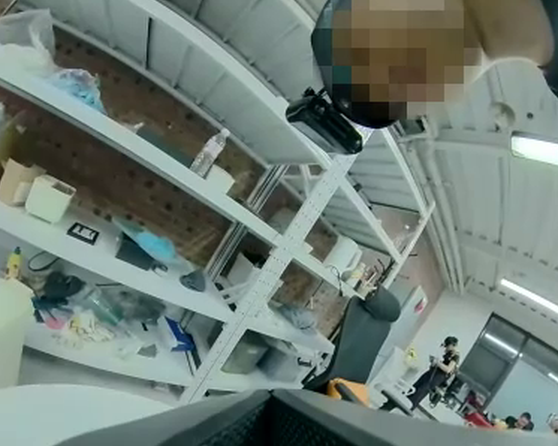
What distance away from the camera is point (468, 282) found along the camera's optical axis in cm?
361.3

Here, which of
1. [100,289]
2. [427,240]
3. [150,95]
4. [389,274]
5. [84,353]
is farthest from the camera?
[427,240]

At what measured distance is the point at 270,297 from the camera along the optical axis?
1.345 m

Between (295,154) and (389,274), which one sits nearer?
(295,154)

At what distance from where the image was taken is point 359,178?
181.3cm

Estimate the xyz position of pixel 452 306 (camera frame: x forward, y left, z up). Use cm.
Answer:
(373.5, -349.9, -147.0)

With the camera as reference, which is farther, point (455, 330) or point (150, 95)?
point (455, 330)

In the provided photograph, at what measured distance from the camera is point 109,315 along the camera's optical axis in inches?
32.84

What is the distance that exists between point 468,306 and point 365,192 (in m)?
3.805

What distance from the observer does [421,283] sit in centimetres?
325.4

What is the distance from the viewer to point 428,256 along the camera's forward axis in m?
3.147

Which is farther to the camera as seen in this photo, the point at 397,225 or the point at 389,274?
the point at 397,225

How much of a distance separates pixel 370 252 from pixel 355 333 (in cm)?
132.4

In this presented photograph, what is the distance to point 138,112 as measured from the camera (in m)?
1.105

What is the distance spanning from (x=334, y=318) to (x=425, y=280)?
7.036ft

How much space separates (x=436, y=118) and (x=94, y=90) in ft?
7.890

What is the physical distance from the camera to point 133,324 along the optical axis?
97.2 centimetres

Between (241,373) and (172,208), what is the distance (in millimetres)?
1079

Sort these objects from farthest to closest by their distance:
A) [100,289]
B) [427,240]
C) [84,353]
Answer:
[427,240] → [100,289] → [84,353]

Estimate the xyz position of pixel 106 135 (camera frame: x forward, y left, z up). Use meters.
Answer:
(0.582, 0.507, 0.291)

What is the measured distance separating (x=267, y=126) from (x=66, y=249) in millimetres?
936

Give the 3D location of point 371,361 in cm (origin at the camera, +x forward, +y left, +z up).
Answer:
(113.4, -57.1, -79.2)

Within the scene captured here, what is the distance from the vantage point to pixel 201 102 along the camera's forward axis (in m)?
1.177
